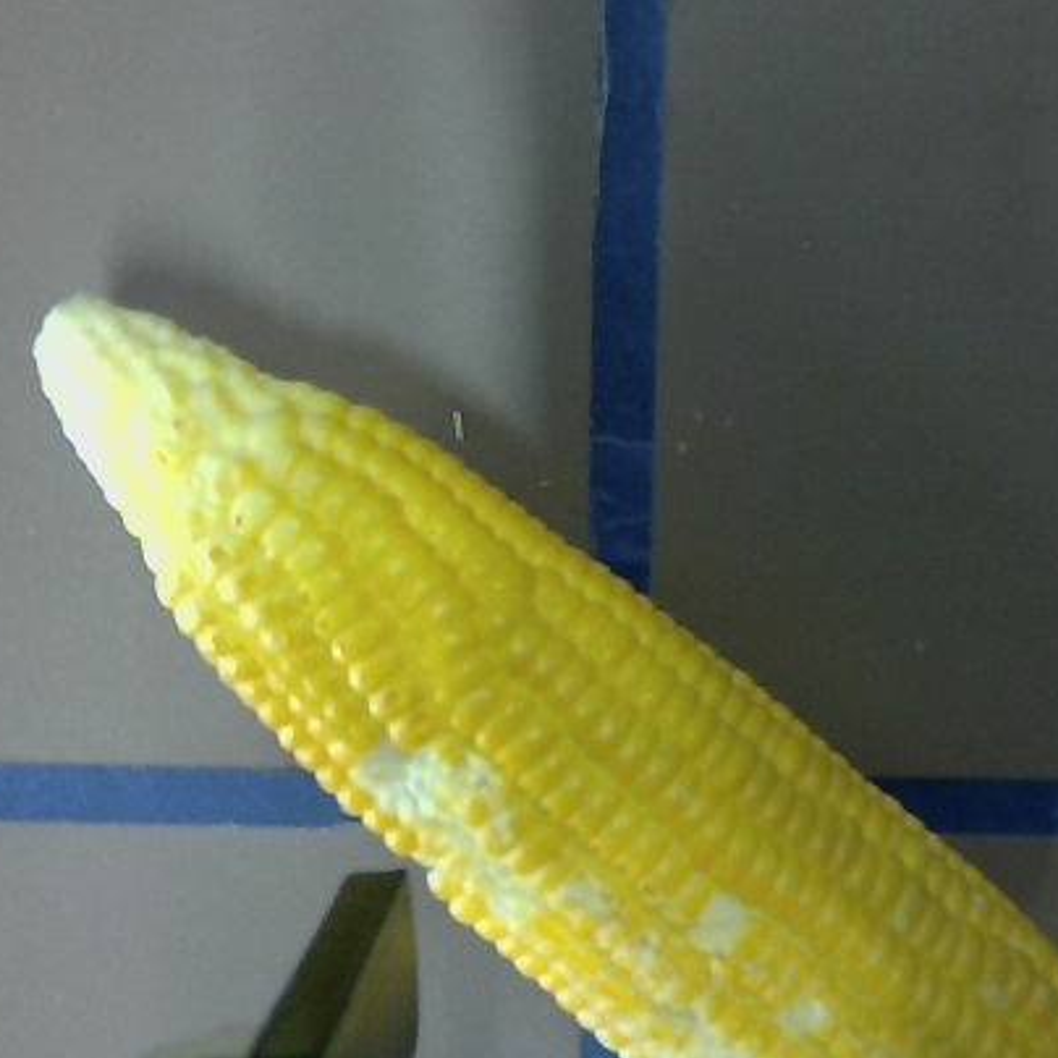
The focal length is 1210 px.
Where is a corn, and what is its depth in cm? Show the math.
Pixel: (611, 805)
Edge pixels: (430, 881), (658, 612)
Apparent span = √((658 - 430)² + (881 - 612)²) = 353 px
Real span ≈ 4.6 cm
Depth = focal length · real span / apparent span = 1210 · 4.6 / 353 = 15.8 cm
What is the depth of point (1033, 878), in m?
0.207
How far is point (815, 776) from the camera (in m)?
0.166
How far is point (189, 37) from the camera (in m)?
0.182
